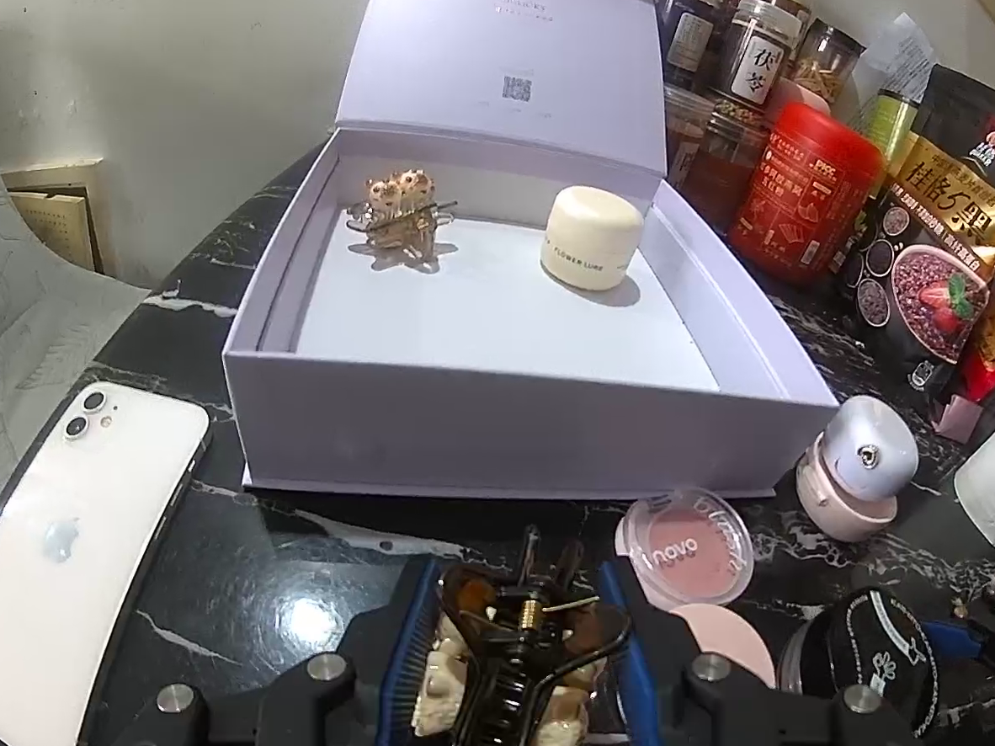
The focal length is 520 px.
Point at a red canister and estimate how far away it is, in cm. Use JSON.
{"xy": [805, 192], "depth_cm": 34.6}
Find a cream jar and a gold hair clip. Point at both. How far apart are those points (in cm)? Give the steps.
Cream jar: pixel (588, 241), depth ≈ 27.0 cm
Gold hair clip: pixel (399, 223), depth ≈ 26.0 cm
Offset across the image ≈ 10.4 cm
Depth offset = 27.0 - 26.0 = 1.0 cm
Total distance = sqrt(offset across the image^2 + depth offset^2) = sqrt(10.4^2 + 1.0^2) = 10.4 cm
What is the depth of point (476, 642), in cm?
9.2
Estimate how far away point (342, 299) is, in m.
0.240
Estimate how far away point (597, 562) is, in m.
0.181
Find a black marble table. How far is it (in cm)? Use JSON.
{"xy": [240, 562], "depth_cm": 14.7}
